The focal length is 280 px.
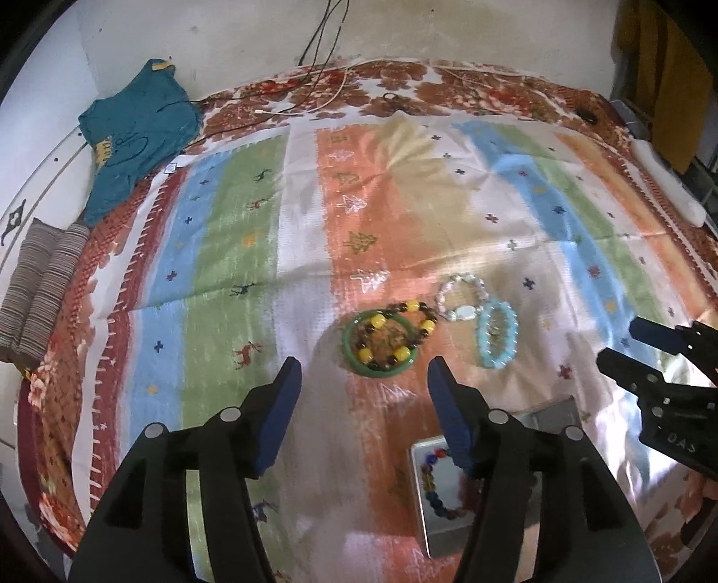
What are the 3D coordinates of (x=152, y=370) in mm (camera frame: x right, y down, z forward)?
(-255, 90, 252)

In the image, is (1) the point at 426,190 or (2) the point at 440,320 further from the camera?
(1) the point at 426,190

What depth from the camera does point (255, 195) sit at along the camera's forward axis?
15.64 inches

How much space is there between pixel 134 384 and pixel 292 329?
0.747ft

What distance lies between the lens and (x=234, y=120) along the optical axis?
57.3cm

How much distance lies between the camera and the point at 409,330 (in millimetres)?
273

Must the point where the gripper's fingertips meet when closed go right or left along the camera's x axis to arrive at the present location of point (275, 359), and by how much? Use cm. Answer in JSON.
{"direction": "left", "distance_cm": 8.7}

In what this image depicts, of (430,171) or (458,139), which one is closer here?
(430,171)

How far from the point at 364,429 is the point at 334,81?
0.87 meters

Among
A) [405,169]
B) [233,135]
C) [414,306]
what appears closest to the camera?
[414,306]

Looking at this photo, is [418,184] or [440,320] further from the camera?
[418,184]

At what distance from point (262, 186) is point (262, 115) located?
1.149 ft

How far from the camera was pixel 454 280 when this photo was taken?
0.30 metres

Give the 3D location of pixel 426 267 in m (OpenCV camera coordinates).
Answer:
(0.072, -0.032, 0.311)

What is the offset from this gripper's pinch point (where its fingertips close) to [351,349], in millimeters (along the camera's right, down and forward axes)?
(-12, 17, 133)

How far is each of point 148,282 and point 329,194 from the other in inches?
12.20

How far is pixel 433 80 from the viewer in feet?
2.06

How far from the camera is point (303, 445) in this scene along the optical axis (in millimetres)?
213

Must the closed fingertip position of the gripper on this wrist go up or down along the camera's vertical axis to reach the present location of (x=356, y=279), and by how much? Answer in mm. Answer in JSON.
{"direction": "up", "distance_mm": 53}

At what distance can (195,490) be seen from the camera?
18.0 centimetres

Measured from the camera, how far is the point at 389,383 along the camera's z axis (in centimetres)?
24.9

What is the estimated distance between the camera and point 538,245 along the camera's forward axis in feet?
1.05

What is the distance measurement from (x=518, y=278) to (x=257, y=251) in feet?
1.08

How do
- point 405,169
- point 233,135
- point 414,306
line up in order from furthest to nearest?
point 233,135 → point 405,169 → point 414,306

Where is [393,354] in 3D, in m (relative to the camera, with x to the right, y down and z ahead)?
(0.029, 0.056, 0.261)

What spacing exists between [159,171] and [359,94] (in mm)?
556

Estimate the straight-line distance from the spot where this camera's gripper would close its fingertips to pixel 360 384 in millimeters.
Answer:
126
